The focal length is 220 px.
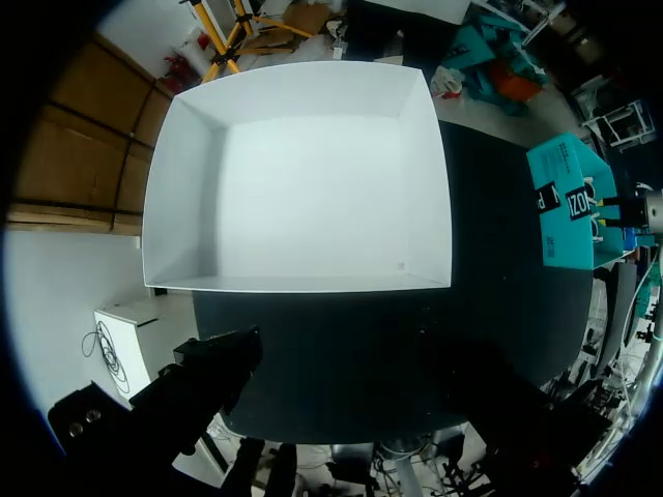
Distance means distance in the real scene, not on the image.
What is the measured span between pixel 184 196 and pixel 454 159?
489 mm

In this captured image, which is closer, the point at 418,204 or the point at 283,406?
the point at 418,204

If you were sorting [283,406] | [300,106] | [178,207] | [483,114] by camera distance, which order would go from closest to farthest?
[178,207] < [300,106] < [283,406] < [483,114]

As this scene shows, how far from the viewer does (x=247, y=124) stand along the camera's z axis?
1.094 ft

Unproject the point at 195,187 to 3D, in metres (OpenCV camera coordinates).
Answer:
(-0.261, -0.123, 0.312)

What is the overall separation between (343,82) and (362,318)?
1.238 feet

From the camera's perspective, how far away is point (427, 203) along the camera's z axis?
26.0 centimetres

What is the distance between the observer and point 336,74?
0.233 meters

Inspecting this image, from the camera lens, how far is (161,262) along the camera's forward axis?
0.238m

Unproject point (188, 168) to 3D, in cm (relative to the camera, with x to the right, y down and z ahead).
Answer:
(-26.3, -15.1, 28.3)

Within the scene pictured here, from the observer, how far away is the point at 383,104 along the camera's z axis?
0.304 metres

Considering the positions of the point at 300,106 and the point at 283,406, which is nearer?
the point at 300,106

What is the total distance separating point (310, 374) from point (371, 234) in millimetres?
266

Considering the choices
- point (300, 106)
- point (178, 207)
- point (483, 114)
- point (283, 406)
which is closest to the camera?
point (178, 207)

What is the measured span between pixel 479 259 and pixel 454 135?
0.252m

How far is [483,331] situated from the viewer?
0.355 meters

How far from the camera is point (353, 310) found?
0.346m

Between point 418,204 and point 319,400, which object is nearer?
point 418,204

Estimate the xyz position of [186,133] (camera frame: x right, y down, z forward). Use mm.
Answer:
(-265, -212, 258)

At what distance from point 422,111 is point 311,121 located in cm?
19.9

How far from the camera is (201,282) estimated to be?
0.854ft

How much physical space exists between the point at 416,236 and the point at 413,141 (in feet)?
0.476

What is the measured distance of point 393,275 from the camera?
326 millimetres
